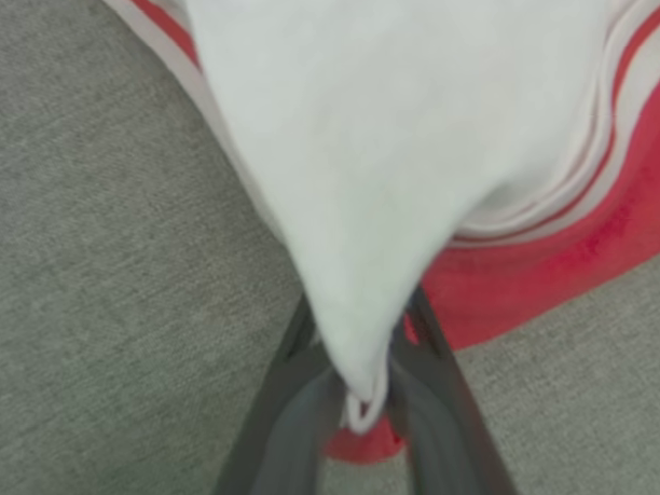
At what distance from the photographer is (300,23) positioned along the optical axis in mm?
112

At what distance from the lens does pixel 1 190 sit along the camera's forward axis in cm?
11.7

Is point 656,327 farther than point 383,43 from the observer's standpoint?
Yes

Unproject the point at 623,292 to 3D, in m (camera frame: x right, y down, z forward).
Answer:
(0.076, 0.012, 0.132)

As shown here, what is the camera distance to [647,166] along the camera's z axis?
4.99 inches

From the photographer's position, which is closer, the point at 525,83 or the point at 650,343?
the point at 525,83

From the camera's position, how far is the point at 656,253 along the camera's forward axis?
0.430ft

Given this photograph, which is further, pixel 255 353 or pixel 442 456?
pixel 255 353

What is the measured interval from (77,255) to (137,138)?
29 mm

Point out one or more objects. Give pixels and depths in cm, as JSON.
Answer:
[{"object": "white sleeve", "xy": [387, 68], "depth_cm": 11.3}]

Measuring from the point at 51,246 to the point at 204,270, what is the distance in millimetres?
34

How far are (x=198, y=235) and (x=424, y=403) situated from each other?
0.069 metres

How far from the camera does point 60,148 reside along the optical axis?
118mm

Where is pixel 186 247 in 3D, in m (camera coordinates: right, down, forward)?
(-0.032, 0.000, 0.120)

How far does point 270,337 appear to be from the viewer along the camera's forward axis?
0.122 meters

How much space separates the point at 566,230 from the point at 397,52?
2.24 inches

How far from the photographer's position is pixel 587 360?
0.432ft

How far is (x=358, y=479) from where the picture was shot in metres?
0.126
